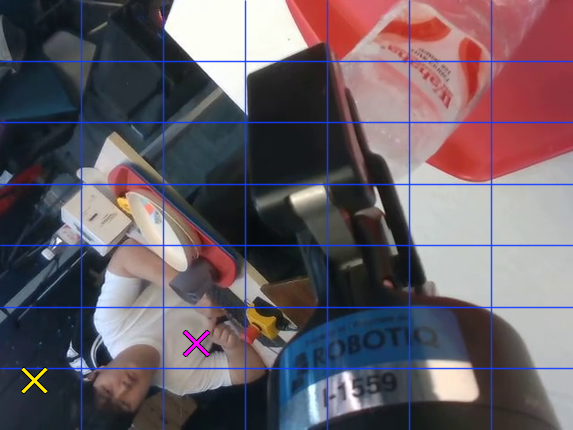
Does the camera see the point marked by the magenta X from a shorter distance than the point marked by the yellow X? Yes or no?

Yes

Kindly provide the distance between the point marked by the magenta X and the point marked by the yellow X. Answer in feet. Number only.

9.2

